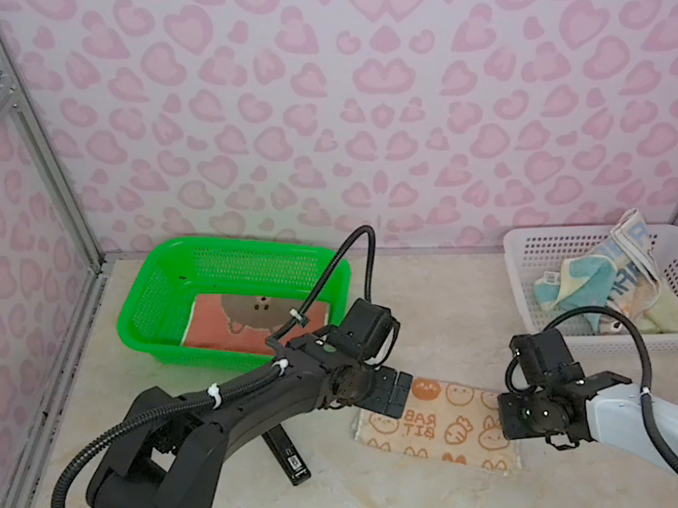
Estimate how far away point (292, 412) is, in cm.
62.2
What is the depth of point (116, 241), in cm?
125.1
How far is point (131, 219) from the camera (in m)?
1.208
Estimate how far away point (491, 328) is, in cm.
111.4
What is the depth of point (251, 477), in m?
0.928
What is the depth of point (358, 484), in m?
0.921
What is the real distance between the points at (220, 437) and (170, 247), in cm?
68.9
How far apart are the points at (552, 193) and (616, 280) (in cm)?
20.9
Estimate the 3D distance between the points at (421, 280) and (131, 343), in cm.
55.5
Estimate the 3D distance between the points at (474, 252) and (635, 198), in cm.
32.6
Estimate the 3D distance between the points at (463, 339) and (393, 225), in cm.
28.3
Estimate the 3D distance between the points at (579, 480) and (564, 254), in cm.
43.4
